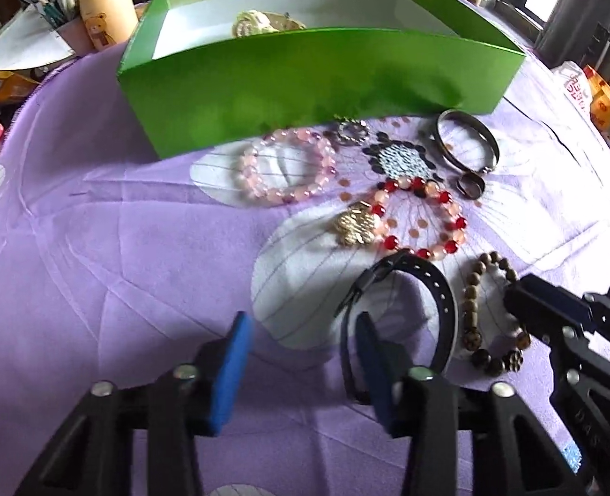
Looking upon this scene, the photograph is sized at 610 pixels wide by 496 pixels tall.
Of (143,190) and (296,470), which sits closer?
(296,470)

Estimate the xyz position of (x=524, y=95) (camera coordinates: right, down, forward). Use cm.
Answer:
(25.8, -17.7, 22.8)

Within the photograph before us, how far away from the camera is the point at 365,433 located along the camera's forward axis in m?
0.114

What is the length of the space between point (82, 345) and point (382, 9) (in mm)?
437

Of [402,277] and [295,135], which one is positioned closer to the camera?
[402,277]

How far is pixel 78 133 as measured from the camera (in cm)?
17.7

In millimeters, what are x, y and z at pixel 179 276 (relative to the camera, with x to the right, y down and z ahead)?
(-65, 15, 139)

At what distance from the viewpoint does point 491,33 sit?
0.153 metres

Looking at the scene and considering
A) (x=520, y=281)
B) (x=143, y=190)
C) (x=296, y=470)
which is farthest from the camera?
(x=143, y=190)

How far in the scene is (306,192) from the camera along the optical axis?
15.6 cm

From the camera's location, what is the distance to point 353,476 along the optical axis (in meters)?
0.105

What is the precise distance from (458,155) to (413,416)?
7.02 inches

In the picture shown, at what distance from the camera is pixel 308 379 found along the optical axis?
0.406 feet

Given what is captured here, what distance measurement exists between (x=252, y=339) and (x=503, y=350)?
140mm

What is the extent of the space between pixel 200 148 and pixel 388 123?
0.425 feet

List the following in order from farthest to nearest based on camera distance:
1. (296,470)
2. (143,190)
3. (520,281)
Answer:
(143,190) > (520,281) > (296,470)

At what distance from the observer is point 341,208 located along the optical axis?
157 millimetres

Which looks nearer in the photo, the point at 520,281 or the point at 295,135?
the point at 520,281

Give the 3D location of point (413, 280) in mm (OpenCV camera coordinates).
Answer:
(57, 17, 144)

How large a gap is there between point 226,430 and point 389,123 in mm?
212

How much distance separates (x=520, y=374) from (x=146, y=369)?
0.208 m

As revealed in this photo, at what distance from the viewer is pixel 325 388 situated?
12.2 cm

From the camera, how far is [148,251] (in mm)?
143
